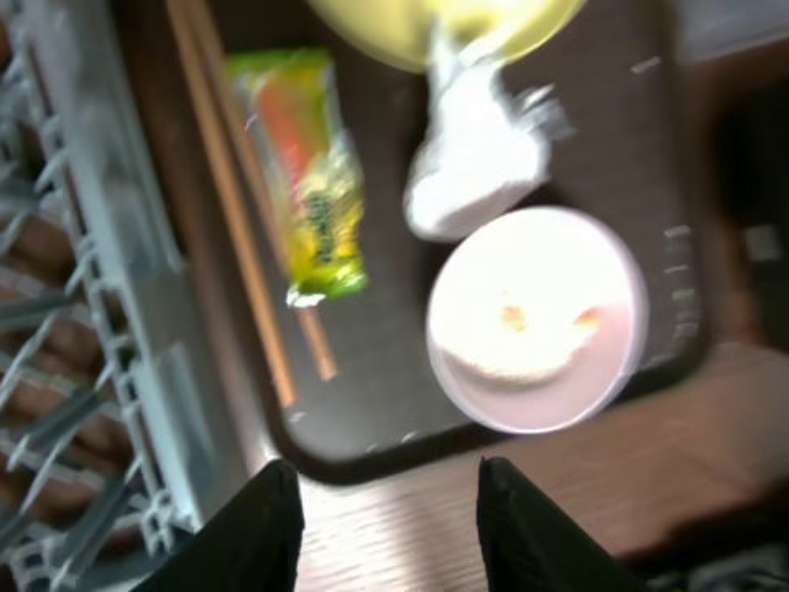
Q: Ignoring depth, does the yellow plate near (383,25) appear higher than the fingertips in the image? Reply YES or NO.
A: YES.
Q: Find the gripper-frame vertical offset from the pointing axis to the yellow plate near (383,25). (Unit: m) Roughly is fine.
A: 0.08 m up.
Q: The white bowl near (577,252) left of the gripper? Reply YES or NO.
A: NO.
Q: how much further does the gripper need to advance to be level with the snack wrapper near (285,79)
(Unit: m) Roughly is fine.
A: ~0.24 m.
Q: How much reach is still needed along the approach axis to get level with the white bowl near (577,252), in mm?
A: ~211 mm.
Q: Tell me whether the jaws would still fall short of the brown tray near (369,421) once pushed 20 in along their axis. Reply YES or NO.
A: NO.
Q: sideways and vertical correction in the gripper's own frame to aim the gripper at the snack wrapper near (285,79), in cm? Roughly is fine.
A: 5 cm to the left, 5 cm up.
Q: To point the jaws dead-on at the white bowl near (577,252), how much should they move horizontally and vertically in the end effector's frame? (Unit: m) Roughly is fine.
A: 0.11 m to the right, 0.04 m down.
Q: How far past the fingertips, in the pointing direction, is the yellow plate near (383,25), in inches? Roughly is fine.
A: ~10 in.
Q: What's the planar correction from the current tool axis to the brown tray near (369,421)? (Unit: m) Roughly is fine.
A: 0.01 m to the left, 0.13 m down.
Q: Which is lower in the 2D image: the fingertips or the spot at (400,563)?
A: The spot at (400,563).
